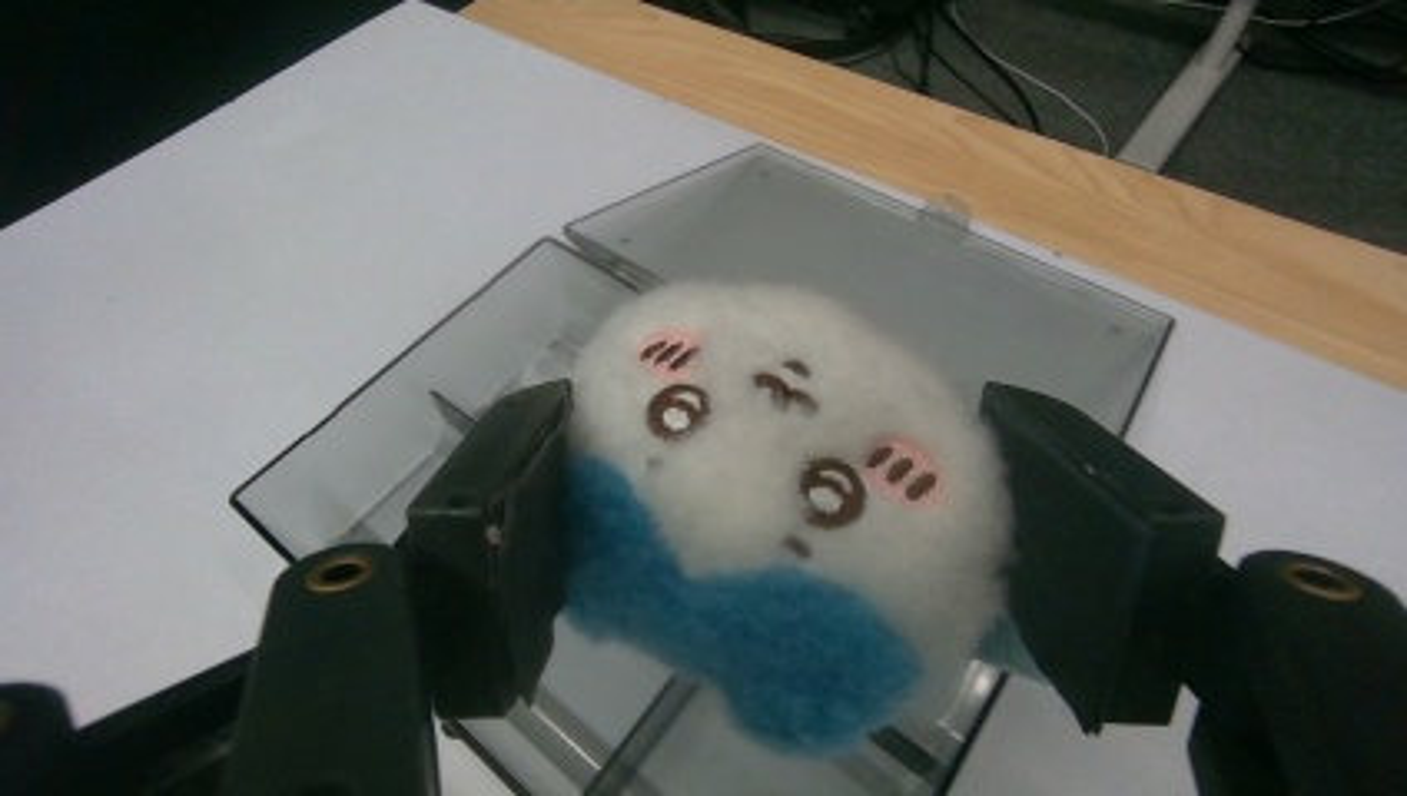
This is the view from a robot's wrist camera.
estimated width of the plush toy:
52 millimetres
